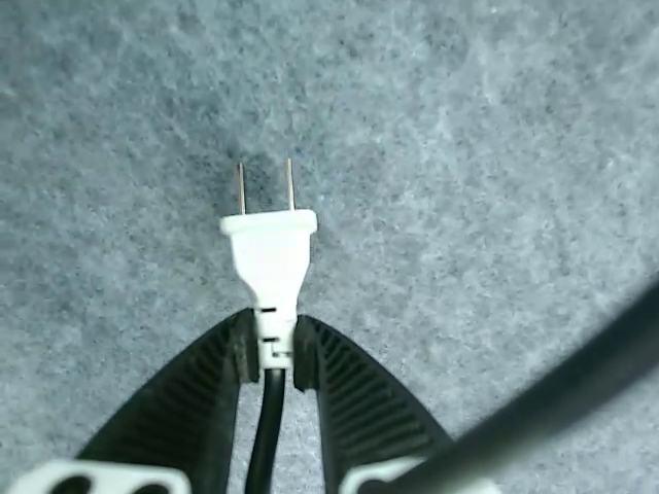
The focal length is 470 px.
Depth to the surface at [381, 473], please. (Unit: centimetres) approximately 7.5 cm
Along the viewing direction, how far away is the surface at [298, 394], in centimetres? approximately 17.3 cm
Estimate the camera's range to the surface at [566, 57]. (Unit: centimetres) approximately 14.8 cm
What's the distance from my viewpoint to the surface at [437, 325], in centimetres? approximately 16.6 cm
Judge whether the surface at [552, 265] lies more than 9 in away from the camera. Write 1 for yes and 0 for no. 0
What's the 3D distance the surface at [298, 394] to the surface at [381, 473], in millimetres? approximately 101 mm
